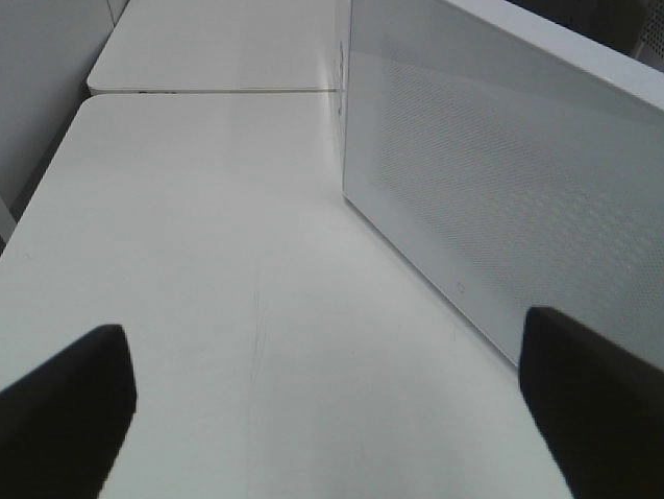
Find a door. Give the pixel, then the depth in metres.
column 499, row 198, 0.35 m
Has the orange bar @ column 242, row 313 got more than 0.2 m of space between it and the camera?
Not in this picture
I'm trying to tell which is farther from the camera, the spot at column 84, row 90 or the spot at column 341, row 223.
spot at column 84, row 90
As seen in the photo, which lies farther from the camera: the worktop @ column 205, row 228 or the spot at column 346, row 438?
worktop @ column 205, row 228
